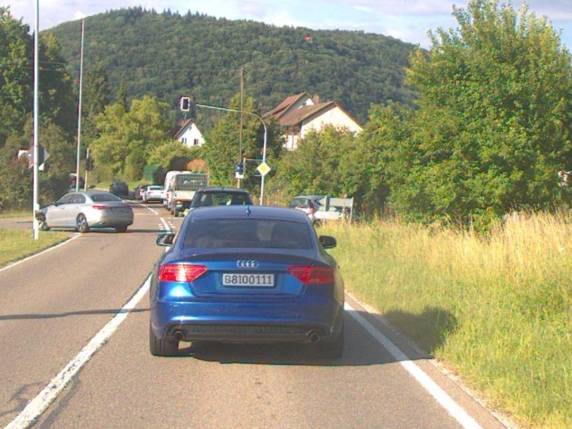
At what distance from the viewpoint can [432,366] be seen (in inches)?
405

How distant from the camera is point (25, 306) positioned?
14838mm

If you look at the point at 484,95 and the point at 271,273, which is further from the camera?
the point at 484,95

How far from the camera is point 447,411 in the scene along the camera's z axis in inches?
317

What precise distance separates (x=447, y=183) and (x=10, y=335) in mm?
19484

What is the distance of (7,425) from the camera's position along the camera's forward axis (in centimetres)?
731

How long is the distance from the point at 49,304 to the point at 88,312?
911mm

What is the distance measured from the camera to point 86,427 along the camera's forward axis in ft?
23.9

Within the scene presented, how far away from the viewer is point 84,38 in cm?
6035

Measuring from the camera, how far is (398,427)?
7.56 metres

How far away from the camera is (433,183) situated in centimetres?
2969

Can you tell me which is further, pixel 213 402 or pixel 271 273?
pixel 271 273

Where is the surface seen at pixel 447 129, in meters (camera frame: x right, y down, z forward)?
(4.20, -2.11, 29.69)

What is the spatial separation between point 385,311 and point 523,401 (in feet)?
23.9

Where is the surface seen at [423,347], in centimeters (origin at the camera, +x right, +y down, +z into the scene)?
(143, 130, 1179)

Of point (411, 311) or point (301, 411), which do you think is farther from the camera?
point (411, 311)

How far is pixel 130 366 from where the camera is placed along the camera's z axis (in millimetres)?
9982

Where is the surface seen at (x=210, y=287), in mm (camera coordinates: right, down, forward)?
(-650, 597, 9722)

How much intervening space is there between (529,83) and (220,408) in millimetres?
22917

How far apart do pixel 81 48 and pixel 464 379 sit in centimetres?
5294

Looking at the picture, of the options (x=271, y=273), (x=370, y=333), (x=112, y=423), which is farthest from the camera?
(x=370, y=333)

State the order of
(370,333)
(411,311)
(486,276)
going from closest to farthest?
(370,333), (411,311), (486,276)

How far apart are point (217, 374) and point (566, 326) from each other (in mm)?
4232
